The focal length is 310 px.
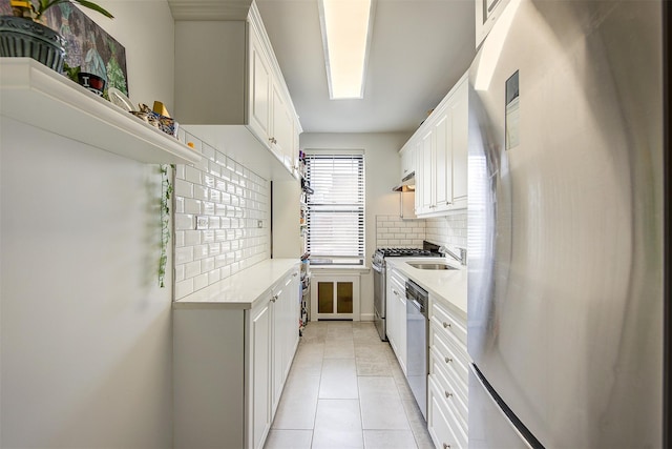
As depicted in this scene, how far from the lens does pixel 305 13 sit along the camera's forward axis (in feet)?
6.32

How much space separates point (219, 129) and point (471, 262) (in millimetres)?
1373

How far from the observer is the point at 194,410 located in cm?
143

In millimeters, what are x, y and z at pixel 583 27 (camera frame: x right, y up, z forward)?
(401, 319, 495)

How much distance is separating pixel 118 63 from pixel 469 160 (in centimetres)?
128

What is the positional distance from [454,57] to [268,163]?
1.70 meters

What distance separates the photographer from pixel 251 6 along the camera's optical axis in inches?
57.8

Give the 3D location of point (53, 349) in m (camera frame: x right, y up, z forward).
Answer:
(-0.78, -0.34, 0.84)

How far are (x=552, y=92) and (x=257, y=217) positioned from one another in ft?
8.92

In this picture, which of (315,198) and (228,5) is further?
(315,198)

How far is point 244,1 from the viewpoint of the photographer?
4.72 ft

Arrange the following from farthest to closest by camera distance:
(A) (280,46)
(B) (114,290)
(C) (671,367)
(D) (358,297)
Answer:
(D) (358,297), (A) (280,46), (B) (114,290), (C) (671,367)

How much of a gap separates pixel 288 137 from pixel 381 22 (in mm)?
1102

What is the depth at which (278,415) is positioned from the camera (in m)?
2.10

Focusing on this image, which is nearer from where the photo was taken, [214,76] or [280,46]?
[214,76]

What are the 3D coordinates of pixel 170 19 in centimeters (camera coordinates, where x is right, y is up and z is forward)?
(-80, 99, 147)

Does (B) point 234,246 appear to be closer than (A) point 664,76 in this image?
No

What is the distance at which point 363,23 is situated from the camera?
2.00m

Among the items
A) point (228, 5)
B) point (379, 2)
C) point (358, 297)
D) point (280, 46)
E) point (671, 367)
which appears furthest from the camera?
point (358, 297)

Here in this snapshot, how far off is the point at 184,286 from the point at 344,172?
317 cm

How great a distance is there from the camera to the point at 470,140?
99 cm

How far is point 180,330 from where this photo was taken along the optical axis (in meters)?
1.45

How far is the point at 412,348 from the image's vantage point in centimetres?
219
